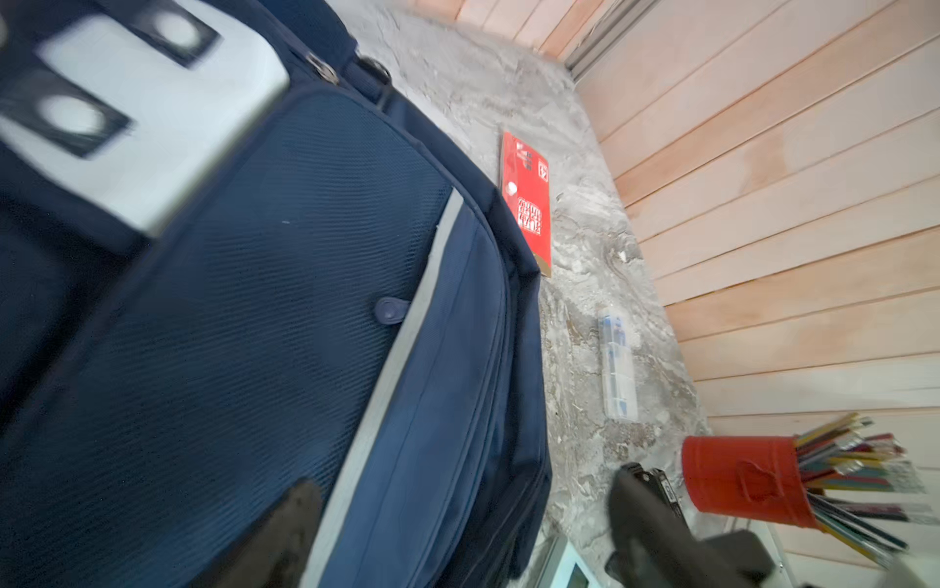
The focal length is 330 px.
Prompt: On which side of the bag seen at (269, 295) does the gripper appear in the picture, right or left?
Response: right

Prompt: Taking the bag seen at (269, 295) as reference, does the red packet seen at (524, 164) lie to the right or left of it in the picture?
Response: right

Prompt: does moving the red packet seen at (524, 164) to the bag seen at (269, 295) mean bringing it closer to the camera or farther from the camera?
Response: closer

